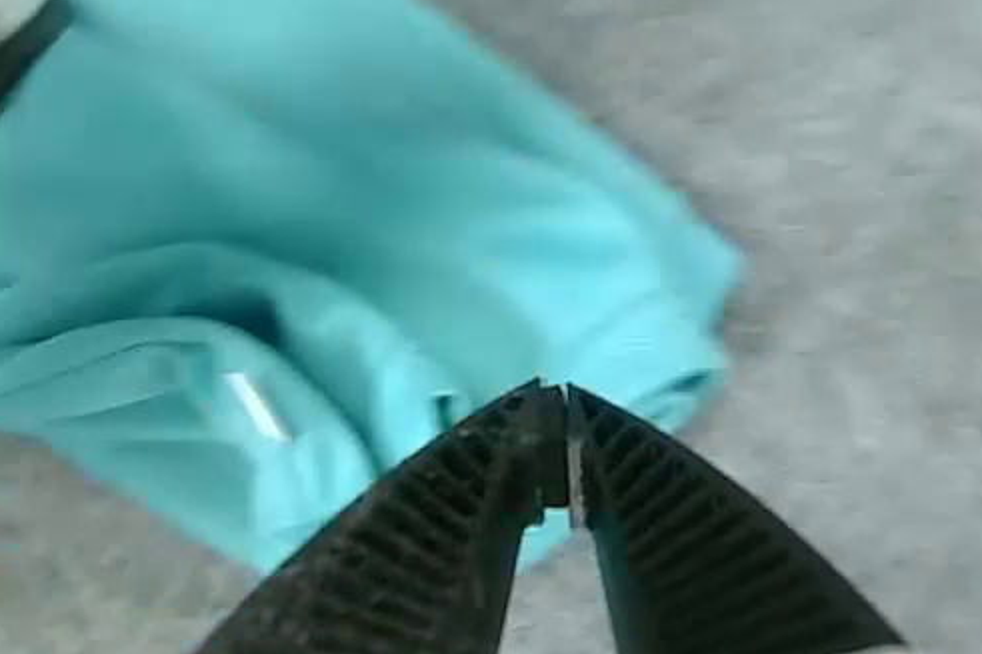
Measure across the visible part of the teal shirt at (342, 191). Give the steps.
Actual size ≈ 14.5 cm
Endpoints: (149, 506), (448, 21)
Apparent size = √((448 − 149)² + (506 − 21)²) = 570 px
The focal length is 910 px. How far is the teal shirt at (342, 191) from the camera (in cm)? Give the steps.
Depth = focal length × actual size / apparent size = 910 × 14.5 / 570 = 23.1 cm
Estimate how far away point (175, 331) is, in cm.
21.9
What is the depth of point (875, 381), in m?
0.243
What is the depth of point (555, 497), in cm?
12.6
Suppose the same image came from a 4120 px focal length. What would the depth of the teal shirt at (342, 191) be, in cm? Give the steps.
Depth = focal length × actual size / apparent size = 4120 × 14.5 / 570 = 104.8 cm
